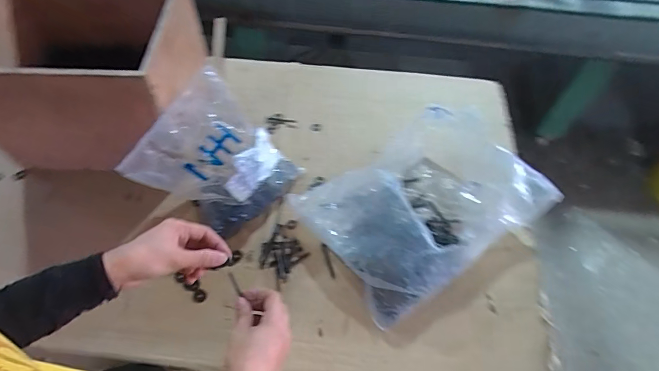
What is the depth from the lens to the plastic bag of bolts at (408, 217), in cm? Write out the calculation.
Opposite edges: (373, 322), (557, 187)
Actual size across the view: about 37.8 cm
Size in the image = sqrt((557 - 373)^2 + (322 - 187)^2) = 228 px
Focal length: about 390 px
Depth = focal length * actual size / size in the image = 390 * 37.8 / 228 = 64.7 cm
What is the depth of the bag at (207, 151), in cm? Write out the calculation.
Opposite edges: (162, 113), (268, 208)
Actual size across the view: about 23.9 cm
Size in the image = sqrt((268 - 162)^2 + (208 - 113)^2) = 142 px
Depth = focal length * actual size / size in the image = 390 * 23.9 / 142 = 65.6 cm
